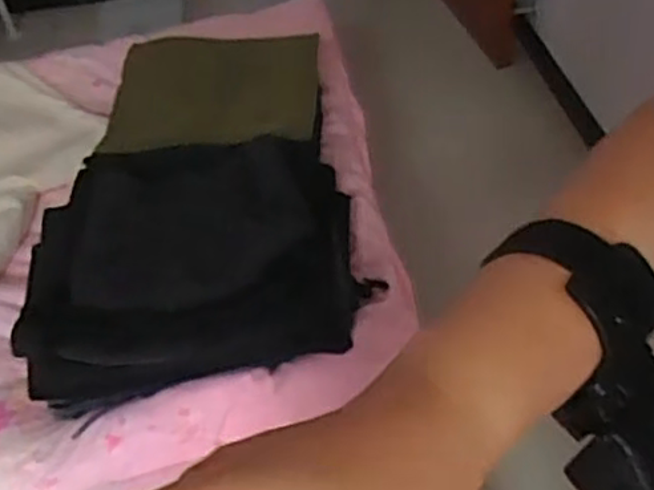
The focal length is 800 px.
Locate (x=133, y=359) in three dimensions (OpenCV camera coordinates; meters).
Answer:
(-0.201, 0.115, 0.864)

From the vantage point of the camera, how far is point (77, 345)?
33.86 inches

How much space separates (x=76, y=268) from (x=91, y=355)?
3.73 inches

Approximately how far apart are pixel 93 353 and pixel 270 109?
1.385 feet

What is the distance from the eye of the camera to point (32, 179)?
114.7 cm

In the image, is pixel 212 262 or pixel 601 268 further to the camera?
pixel 212 262

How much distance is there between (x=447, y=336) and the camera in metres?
0.277

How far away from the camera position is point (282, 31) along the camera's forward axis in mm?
1348

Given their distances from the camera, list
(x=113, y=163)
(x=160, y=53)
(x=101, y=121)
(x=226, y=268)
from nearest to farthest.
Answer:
(x=226, y=268) < (x=113, y=163) < (x=160, y=53) < (x=101, y=121)

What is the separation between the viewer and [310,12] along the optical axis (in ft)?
4.347

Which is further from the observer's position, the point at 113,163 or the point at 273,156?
the point at 113,163

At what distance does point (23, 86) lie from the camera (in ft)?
4.139

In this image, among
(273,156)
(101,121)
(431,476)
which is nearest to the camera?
(431,476)

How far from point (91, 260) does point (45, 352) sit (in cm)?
10.4

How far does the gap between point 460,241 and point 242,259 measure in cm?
157.9

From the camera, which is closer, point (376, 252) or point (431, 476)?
point (431, 476)

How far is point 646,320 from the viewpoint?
29.5 cm

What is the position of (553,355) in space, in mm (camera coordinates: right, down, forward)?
(76, 36, 273)

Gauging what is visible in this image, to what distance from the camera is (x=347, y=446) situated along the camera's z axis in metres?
0.247

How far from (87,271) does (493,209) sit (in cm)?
162.9

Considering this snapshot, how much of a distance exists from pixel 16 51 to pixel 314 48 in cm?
166.4

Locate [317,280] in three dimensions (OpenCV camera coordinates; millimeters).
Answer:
(-9, 33, 800)

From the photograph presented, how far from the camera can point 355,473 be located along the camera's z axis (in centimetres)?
23.8
